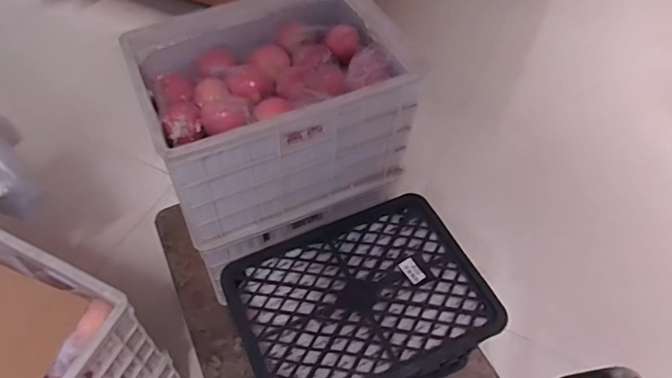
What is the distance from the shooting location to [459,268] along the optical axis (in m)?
1.042

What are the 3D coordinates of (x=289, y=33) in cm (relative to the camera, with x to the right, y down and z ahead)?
(-10.3, -34.1, 103.9)

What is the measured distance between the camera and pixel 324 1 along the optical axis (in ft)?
3.426

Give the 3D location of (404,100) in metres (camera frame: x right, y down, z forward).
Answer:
(0.127, -0.167, 0.916)

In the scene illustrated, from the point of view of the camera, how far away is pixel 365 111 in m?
0.877

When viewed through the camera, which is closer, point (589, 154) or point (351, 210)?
point (351, 210)

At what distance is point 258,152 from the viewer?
0.840 meters

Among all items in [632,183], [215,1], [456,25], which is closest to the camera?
[632,183]

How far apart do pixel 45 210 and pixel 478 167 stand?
1519mm

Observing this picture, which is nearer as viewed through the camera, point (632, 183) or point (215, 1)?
point (632, 183)

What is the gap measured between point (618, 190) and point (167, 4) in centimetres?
225.4

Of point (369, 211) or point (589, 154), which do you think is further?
point (589, 154)

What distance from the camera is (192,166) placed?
31.31 inches

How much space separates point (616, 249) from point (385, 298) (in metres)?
1.171

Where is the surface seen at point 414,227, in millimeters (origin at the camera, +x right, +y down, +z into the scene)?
(172, 85, 1094)

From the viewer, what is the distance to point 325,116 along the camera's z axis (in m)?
0.857

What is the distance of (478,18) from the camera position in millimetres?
2082

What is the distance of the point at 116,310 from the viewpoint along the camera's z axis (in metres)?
0.803

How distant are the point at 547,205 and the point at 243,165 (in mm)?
1355

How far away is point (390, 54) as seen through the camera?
37.61 inches

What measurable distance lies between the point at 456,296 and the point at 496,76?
122.6cm

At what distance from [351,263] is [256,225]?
220mm

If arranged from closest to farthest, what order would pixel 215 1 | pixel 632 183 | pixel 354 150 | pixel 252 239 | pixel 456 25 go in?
pixel 354 150 < pixel 252 239 < pixel 632 183 < pixel 456 25 < pixel 215 1
